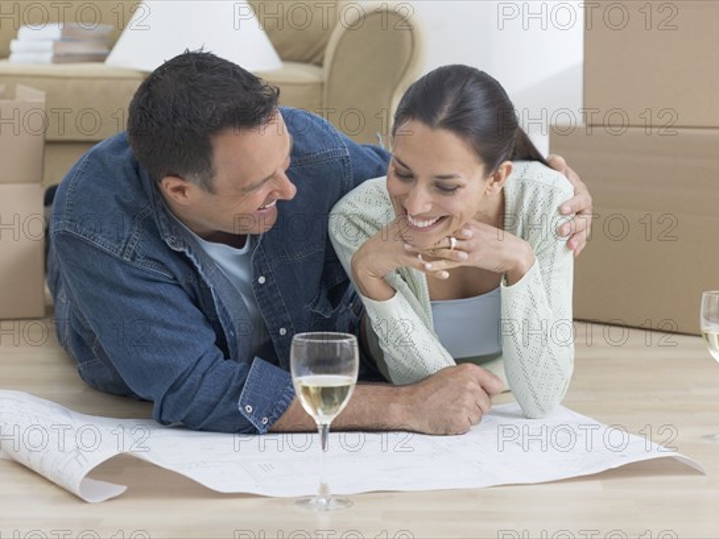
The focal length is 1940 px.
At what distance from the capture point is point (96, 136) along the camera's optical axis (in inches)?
178

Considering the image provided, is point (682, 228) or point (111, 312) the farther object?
point (682, 228)

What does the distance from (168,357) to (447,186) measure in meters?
0.42

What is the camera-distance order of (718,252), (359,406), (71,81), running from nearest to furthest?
1. (359,406)
2. (718,252)
3. (71,81)

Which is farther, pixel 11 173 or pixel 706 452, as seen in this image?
pixel 11 173

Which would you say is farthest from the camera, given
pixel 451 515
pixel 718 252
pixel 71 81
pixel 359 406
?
pixel 71 81

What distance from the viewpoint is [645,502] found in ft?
7.14

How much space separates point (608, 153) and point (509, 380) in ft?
4.21

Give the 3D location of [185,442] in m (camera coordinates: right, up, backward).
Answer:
(-0.22, -0.22, -2.44)

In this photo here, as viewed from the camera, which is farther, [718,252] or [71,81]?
[71,81]

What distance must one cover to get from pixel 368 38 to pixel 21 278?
1120 millimetres

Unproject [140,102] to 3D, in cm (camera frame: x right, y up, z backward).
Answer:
(-28, 22, -252)

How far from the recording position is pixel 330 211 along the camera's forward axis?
2.81 m

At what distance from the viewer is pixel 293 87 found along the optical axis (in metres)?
4.65

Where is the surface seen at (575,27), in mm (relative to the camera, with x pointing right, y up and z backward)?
(677, 760, -6083)

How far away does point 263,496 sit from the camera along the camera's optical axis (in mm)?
2185

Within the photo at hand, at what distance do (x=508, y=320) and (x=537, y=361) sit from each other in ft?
0.23

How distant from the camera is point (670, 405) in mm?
2917

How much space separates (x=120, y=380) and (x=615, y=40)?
1.34 metres

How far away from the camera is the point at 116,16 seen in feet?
17.8

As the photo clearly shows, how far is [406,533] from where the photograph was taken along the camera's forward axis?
80.2 inches

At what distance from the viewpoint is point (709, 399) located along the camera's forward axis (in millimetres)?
2970

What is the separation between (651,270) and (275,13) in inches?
75.3
